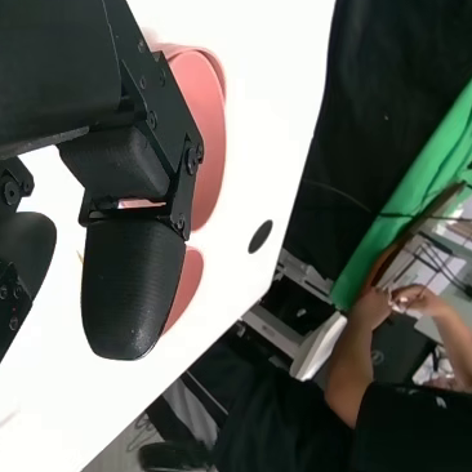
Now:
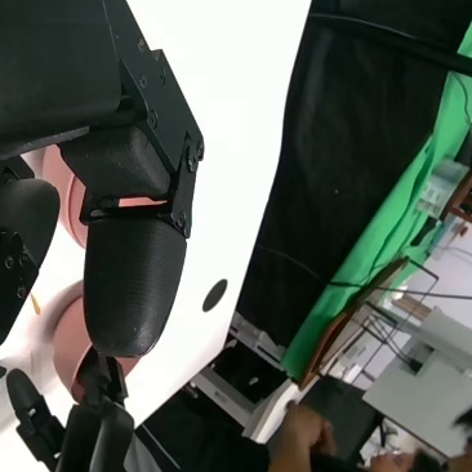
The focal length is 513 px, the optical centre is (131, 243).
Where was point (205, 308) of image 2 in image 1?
[251, 250]
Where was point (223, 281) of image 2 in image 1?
[269, 222]
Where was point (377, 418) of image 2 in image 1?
[429, 345]
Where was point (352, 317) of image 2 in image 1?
[404, 248]
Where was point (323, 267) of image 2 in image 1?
[372, 198]
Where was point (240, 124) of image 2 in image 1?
[281, 60]
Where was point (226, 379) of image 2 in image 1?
[273, 313]
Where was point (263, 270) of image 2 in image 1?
[309, 204]
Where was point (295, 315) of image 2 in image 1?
[344, 248]
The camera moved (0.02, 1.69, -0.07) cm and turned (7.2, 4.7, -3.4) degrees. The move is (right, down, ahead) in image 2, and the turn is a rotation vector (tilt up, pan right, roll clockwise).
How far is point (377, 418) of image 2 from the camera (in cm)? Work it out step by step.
In image 1: (429, 345)
Lens distortion: small
Without the rotation = (429, 345) rotated by (-7.2, -4.7, 3.4) degrees = (376, 425)
Shift in y = 425 − 418 = 7 px, too small to triangulate
Depth ≈ 149.8 cm
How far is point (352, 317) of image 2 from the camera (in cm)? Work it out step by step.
In image 1: (404, 248)
Lens distortion: small
Without the rotation = (404, 248) rotated by (-7.2, -4.7, 3.4) degrees = (352, 326)
Shift in y = 326 − 317 = 9 px, too small to triangulate
Depth ≈ 112.4 cm
